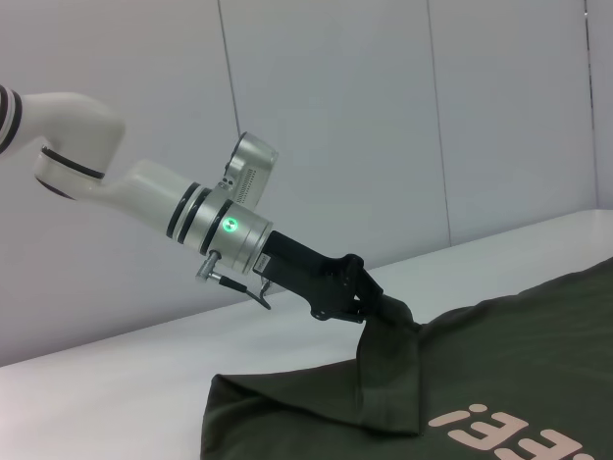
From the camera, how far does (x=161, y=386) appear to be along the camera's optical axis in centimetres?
62.2

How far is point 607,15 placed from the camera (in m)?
1.181

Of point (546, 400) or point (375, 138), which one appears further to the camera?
point (375, 138)

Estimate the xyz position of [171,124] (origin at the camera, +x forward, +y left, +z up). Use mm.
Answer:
(880, 199, 156)

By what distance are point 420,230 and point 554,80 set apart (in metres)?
0.439

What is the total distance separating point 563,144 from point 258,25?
69.0 centimetres

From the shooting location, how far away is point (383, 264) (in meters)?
1.054

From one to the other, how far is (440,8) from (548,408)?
2.704ft

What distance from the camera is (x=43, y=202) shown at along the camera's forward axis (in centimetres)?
81.6

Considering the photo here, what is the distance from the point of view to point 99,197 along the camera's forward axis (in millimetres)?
563

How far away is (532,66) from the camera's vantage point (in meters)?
1.179

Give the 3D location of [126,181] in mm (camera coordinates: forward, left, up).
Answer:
(558, 168, 45)

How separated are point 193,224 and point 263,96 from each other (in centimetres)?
43.9

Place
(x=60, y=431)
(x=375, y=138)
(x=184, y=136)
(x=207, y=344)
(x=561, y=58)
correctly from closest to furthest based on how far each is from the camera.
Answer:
(x=60, y=431) → (x=207, y=344) → (x=184, y=136) → (x=375, y=138) → (x=561, y=58)

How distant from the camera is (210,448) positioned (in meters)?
0.457

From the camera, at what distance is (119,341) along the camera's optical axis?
0.806m

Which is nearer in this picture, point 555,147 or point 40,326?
point 40,326

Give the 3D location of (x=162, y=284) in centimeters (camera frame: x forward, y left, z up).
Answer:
(88.8, 21.4, -8.2)

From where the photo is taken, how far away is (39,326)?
0.822 metres

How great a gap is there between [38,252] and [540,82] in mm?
968

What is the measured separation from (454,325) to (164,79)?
1.768 ft

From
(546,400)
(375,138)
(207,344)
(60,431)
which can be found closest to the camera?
(546,400)

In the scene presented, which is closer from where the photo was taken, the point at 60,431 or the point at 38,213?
the point at 60,431
